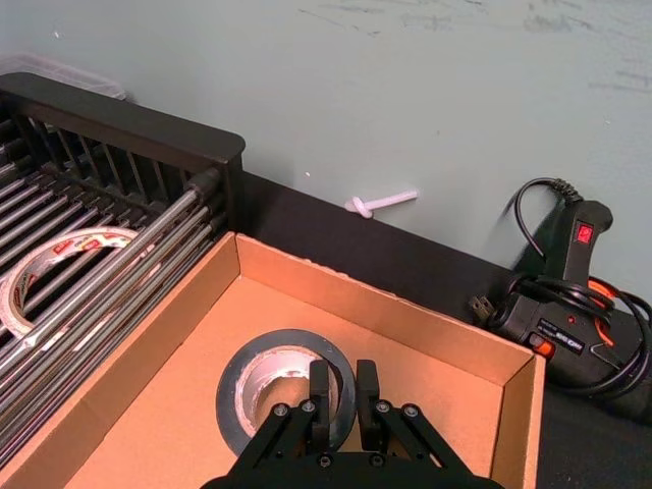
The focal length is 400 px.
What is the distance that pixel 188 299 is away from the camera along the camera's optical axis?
24.3 centimetres

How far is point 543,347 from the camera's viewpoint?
0.225 metres

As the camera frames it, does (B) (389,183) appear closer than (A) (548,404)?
No

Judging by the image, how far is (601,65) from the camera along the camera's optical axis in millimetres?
208

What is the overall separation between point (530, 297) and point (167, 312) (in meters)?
0.211

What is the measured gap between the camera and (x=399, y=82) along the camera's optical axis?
0.874 feet

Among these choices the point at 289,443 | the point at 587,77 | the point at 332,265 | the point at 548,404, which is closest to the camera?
the point at 289,443

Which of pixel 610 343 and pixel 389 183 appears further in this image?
pixel 389 183

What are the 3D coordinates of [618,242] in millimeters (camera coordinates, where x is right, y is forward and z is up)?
(192, 263, 5)

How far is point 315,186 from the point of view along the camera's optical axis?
366 mm

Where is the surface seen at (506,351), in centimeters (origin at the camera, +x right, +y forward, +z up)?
(9.9, 22.1, -5.6)

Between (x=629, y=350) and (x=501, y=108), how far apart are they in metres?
0.159

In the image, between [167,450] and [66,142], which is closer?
[167,450]

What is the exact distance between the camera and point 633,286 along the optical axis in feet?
0.909

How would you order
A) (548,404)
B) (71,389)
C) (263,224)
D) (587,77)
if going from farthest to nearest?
(263,224)
(548,404)
(587,77)
(71,389)

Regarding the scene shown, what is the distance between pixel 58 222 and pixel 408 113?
0.904 feet

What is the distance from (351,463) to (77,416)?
0.143m

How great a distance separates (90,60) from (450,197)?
0.386 metres

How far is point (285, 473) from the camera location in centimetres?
11.4

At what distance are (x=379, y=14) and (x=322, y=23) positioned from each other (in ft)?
0.138

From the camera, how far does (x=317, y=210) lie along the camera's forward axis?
1.151 feet

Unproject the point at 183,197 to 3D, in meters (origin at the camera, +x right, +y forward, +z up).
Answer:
(-0.084, 0.233, 0.031)

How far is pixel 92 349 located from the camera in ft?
0.642
